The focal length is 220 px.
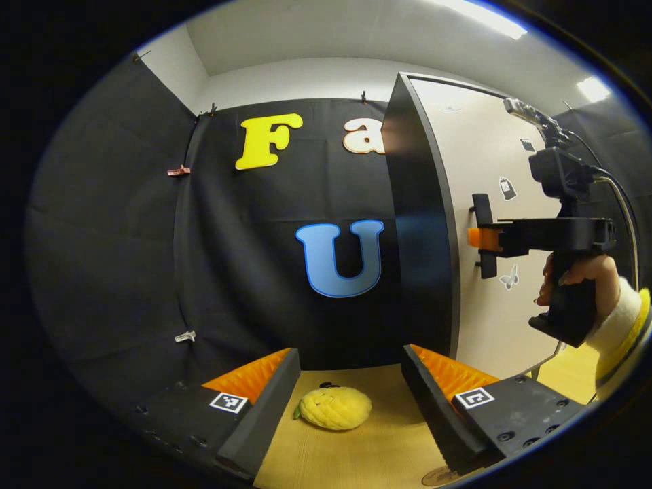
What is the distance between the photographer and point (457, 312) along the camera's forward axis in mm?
301

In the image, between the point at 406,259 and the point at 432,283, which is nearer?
the point at 432,283

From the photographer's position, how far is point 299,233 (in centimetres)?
79.9

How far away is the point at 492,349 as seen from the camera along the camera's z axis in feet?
0.94

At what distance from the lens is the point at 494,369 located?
28.1 centimetres

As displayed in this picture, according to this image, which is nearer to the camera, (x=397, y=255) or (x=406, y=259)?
(x=406, y=259)

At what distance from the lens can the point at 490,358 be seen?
285 millimetres

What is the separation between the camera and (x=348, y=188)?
0.82m

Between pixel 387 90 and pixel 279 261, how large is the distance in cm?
118.5

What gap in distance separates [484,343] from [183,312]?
100.1 cm

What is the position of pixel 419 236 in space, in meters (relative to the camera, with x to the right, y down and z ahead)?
(0.209, -0.020, 0.455)

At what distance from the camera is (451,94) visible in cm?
30.7

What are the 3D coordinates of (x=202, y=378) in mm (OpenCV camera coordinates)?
(-583, 679, 686)

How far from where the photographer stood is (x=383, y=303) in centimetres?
78.5

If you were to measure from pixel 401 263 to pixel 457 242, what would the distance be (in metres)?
0.34

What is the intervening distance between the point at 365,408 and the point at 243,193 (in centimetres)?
91.6

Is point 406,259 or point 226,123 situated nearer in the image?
point 406,259
